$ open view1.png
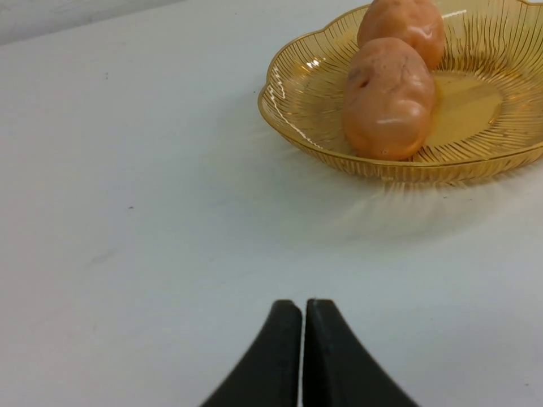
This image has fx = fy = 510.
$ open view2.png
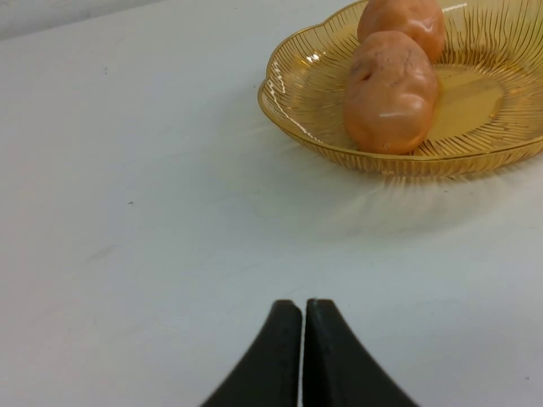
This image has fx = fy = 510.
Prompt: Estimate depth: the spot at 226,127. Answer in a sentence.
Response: That's 0.431 m.

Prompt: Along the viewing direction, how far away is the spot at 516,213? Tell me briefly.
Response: 0.299 m.

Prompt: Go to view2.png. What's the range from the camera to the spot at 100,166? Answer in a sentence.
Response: Its depth is about 0.423 m.

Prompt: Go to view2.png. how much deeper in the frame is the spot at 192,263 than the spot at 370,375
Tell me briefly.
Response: About 0.238 m further away.

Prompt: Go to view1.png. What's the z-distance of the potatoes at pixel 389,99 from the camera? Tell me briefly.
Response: Somewhere near 0.299 m.

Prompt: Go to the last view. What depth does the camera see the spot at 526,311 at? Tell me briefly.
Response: 0.249 m or so.

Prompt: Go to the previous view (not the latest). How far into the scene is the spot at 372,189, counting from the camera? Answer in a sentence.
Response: The depth is 0.343 m.

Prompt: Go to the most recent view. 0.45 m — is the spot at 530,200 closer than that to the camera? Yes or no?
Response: yes

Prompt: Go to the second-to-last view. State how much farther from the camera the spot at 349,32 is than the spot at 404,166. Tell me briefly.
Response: Something like 0.150 m.

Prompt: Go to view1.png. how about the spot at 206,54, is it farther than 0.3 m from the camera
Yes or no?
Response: yes

